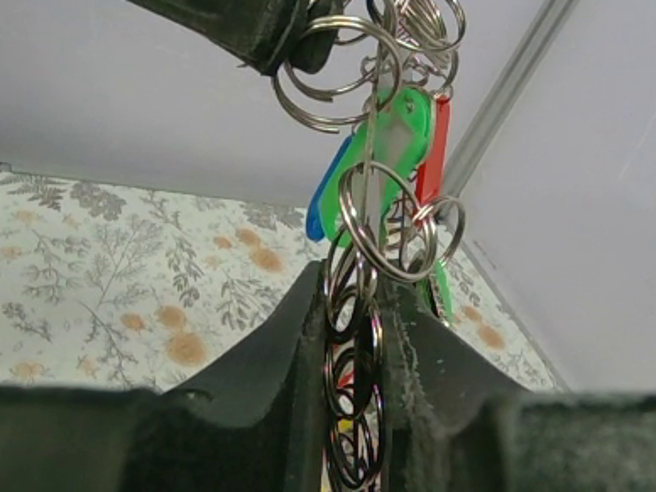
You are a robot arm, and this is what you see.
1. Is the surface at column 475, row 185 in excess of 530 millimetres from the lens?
yes
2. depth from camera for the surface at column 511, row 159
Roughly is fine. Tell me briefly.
The surface at column 511, row 159 appears at a camera distance of 964 millimetres.
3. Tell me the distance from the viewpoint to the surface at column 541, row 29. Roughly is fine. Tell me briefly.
In this image, the depth of the surface at column 541, row 29 is roughly 895 millimetres.
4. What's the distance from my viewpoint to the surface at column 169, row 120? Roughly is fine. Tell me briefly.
The camera is separated from the surface at column 169, row 120 by 822 millimetres.
